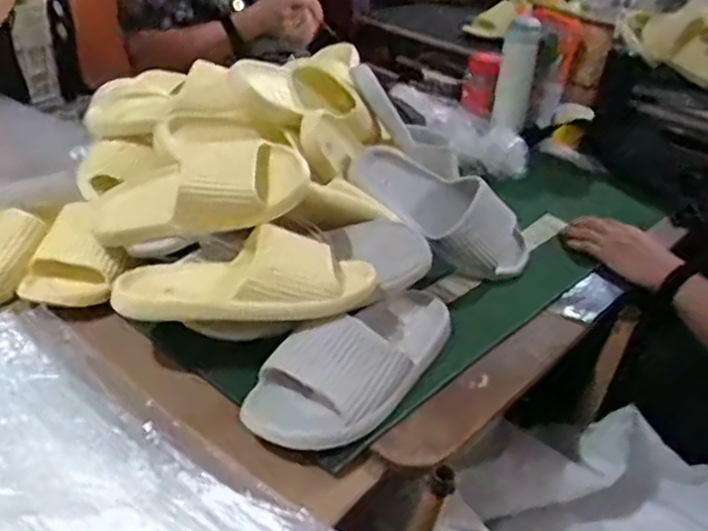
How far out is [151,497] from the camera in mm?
542

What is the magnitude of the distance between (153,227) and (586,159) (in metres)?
1.043

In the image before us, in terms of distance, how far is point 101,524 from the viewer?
522 mm

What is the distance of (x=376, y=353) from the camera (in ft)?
2.313

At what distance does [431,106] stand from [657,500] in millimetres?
932

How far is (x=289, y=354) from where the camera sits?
0.675 metres

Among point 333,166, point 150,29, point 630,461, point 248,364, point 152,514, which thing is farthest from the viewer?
point 150,29

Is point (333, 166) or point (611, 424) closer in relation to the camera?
point (333, 166)

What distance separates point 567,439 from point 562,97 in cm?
79.1

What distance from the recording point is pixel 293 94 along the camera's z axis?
929mm

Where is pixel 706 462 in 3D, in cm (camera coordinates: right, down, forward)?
(50.9, 28.4, 101.0)

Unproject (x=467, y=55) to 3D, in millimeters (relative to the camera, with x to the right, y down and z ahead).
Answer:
(288, -528, 1780)

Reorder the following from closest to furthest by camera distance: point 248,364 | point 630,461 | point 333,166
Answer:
point 248,364 < point 333,166 < point 630,461

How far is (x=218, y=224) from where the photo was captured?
0.744 meters

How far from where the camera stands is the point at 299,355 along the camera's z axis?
0.678 meters

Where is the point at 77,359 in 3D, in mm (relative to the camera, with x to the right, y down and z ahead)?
(-262, 89, 680)

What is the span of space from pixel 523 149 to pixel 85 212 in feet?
2.646

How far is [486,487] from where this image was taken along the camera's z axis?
2.902ft

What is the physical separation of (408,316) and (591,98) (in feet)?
2.882

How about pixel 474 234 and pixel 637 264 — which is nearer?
pixel 474 234

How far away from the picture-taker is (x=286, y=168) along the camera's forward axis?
2.500 ft

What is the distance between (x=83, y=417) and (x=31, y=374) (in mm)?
67

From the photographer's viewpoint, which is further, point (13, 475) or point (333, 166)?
point (333, 166)
